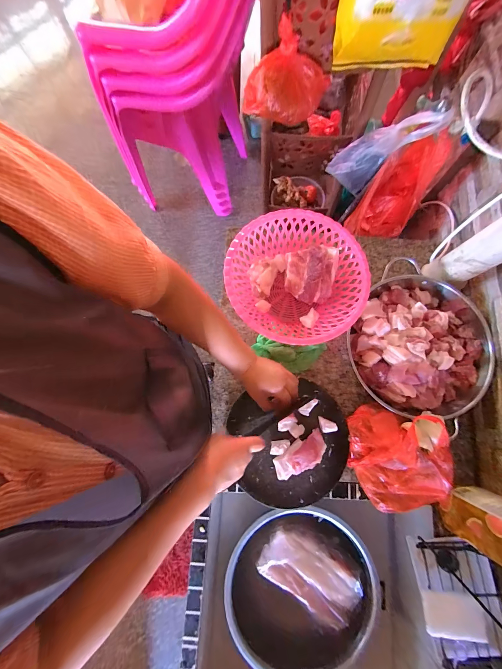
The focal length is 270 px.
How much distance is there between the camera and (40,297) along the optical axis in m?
0.188

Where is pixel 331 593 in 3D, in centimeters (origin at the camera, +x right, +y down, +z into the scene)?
(18.3, 59.2, 61.8)

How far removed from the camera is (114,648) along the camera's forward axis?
107.5 cm

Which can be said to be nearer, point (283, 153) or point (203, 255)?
point (283, 153)

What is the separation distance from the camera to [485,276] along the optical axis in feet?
2.008

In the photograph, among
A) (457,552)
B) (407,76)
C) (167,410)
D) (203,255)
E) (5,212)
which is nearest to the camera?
(5,212)

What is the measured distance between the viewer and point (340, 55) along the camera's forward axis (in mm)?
527

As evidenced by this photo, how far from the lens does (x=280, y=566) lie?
62.7 centimetres

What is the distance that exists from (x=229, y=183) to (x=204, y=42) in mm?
885

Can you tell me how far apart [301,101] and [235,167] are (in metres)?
1.124

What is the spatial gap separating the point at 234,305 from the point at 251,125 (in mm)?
1385

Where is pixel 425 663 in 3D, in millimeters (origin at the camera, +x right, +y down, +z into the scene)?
(361, 680, 558)

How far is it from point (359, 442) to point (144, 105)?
1200 millimetres

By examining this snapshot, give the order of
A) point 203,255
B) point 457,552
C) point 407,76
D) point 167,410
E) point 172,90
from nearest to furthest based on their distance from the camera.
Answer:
point 167,410, point 457,552, point 172,90, point 407,76, point 203,255

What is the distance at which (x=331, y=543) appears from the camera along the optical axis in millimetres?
651

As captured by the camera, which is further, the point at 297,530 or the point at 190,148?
the point at 190,148

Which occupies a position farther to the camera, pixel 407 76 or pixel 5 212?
pixel 407 76

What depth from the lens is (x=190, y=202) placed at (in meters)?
1.540

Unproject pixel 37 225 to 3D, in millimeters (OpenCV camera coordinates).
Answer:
(-148, -75, 187)

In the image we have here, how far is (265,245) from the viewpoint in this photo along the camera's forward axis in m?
0.667

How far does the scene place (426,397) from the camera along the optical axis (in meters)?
0.566

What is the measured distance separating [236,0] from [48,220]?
0.894m

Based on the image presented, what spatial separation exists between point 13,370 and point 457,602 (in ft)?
2.617
